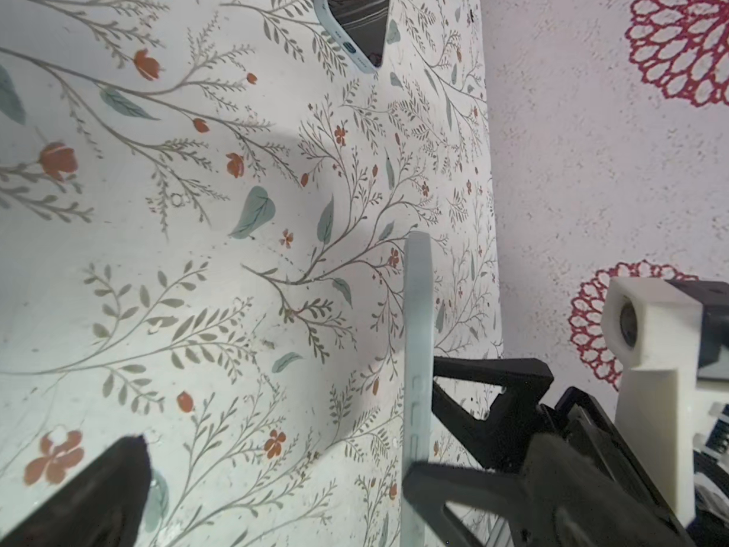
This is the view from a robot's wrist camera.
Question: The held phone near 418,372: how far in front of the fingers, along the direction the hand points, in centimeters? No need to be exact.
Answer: approximately 5 centimetres

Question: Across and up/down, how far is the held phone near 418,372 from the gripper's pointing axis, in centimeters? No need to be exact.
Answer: 3 centimetres right, 3 centimetres down

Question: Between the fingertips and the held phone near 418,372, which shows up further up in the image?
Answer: the held phone near 418,372

